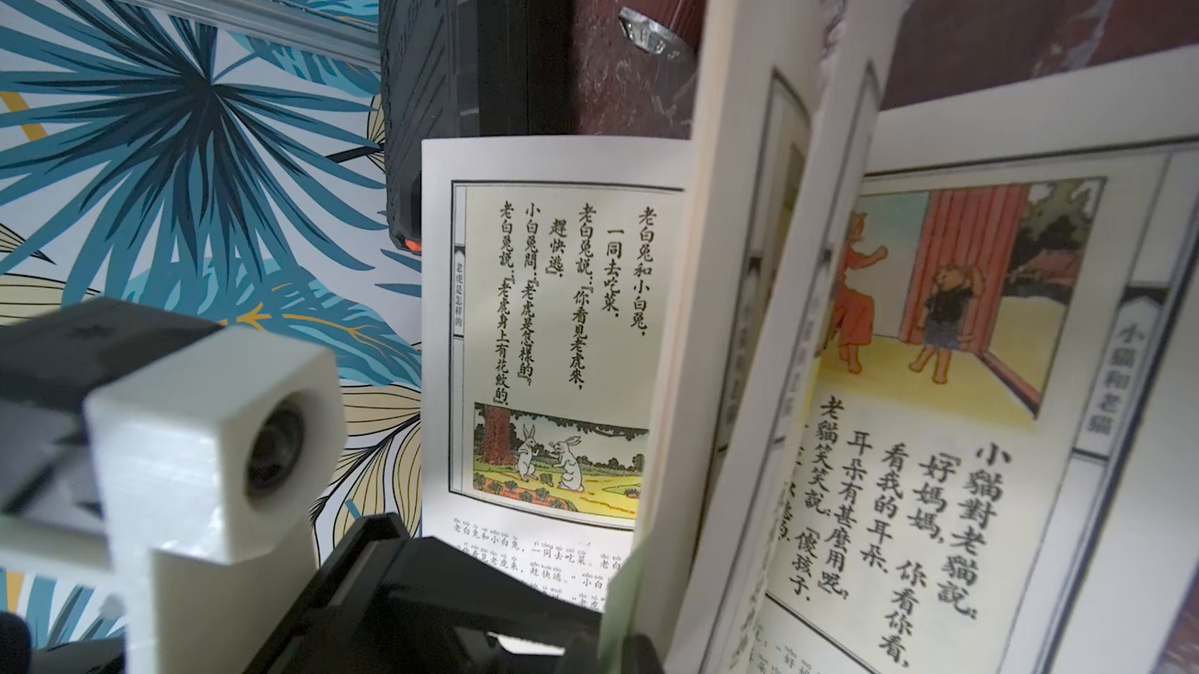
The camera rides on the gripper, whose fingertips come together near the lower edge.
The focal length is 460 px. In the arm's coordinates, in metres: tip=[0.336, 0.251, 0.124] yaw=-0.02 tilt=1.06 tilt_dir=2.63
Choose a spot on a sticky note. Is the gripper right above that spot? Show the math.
Sticky note: pixel (618, 597)
Where the gripper would land: (875, 555)
Gap right in the image: about 0.003 m
Gap up in the image: about 0.012 m (as if seen from straight overhead; perspective puts the point's pixel below the landing spot)
Image right, in the arm's axes = (cos(yaw), sin(yaw)) = (cos(-0.02), sin(-0.02)) = (1.000, -0.020)
Image up, in the arm's axes = (-sin(yaw), cos(yaw)) = (0.020, 1.000)
Move = gap right * image right + gap up * image up = 0.003 * (1.000, -0.020) + 0.012 * (0.020, 1.000) = (0.003, 0.012) m
New position = tip + move = (0.336, 0.251) + (0.003, 0.012) = (0.339, 0.263) m
Length of the move = sqrt(0.003^2 + 0.012^2) = 0.012 m
Lined up (within 0.02 m)? 0.012 < 0.02, so yes
